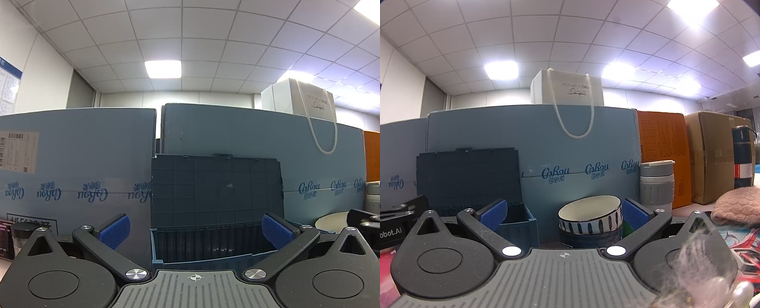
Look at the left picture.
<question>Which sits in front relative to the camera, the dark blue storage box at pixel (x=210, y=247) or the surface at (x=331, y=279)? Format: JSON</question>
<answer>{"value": "surface at (x=331, y=279)"}</answer>
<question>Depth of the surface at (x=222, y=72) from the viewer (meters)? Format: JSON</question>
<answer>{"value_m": 3.277}</answer>
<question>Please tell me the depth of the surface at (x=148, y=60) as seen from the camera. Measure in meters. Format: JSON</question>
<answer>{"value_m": 2.922}</answer>
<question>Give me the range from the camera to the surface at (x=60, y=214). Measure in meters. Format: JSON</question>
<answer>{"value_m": 0.278}</answer>
